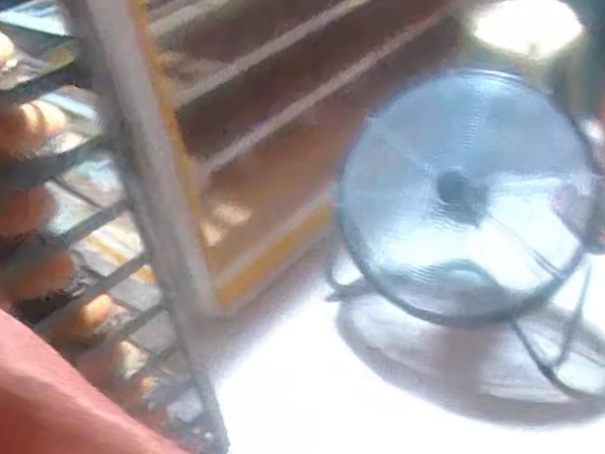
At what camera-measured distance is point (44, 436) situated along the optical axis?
32.1 cm

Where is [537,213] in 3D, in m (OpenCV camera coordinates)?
(0.626, -0.036, 1.694)

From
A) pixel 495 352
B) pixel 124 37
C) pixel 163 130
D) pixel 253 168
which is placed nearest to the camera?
pixel 124 37

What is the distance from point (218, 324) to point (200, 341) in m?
0.059

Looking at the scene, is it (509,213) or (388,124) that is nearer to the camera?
(388,124)

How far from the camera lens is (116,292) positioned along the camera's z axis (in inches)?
40.61

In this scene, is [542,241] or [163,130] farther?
[542,241]

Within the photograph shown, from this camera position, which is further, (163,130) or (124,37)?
(163,130)

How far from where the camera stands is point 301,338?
5.318ft

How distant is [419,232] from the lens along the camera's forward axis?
151.2cm

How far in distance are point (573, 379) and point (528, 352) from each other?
0.109m

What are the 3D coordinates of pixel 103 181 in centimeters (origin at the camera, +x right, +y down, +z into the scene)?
(-26.9, -6.2, 88.9)

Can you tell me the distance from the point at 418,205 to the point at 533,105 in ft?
1.202

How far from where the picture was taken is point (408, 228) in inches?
59.60

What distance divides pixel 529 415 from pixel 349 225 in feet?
1.955

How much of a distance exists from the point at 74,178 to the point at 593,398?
1119mm

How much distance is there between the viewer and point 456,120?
5.086 ft

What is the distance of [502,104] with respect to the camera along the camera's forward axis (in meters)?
1.506

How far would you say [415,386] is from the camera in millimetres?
1482

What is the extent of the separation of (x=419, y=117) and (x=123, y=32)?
719 millimetres

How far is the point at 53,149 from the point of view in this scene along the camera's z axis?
33.87 inches

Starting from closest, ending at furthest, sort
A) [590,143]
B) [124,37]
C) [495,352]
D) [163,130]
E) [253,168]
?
[124,37], [163,130], [495,352], [253,168], [590,143]

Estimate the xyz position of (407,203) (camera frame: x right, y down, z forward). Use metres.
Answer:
(0.246, -0.054, 1.507)
